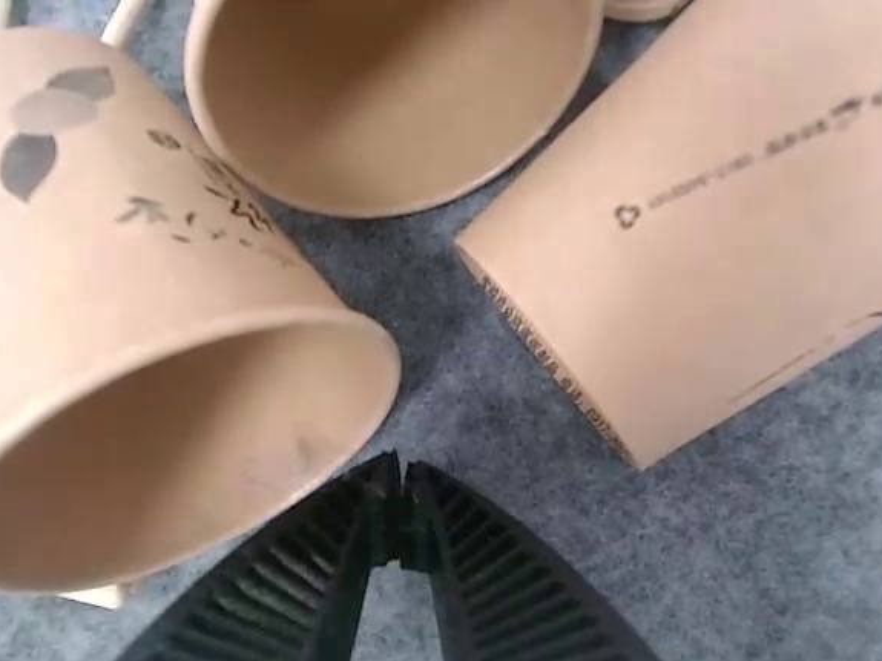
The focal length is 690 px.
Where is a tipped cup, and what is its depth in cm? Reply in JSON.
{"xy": [146, 401], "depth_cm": 15.2}
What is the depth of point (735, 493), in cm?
14.3
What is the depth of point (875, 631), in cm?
13.6
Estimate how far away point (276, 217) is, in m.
0.168
